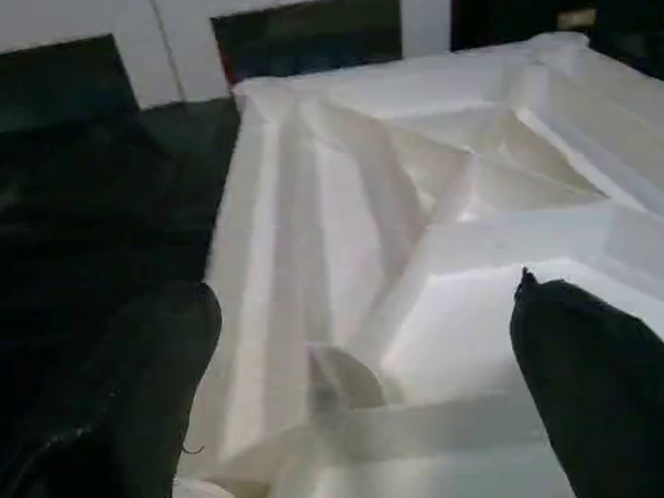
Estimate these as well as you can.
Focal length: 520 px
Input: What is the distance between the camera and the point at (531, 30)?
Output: Estimated at 615 millimetres.
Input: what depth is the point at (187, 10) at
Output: I'd say 576 millimetres.
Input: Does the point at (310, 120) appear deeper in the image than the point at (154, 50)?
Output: No.
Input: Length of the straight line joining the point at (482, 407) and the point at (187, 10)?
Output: 551 millimetres
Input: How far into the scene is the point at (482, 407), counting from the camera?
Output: It's roughly 179 millimetres from the lens.
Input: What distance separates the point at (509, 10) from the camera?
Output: 604 millimetres.
